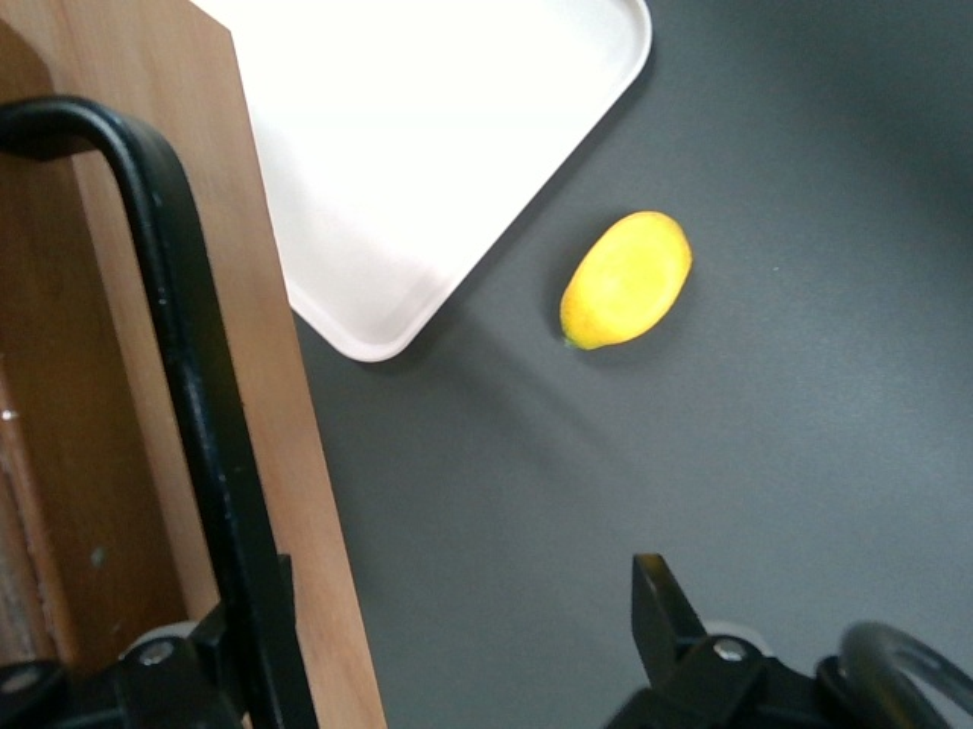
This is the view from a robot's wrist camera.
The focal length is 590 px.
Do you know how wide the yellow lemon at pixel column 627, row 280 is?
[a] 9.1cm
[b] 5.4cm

b

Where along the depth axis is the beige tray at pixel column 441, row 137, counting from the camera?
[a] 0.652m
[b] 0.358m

b

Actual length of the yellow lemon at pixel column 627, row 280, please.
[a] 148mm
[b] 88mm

b

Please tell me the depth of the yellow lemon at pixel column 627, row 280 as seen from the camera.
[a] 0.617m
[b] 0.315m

b

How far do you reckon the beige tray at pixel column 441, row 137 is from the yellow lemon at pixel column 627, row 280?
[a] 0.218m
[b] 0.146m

b

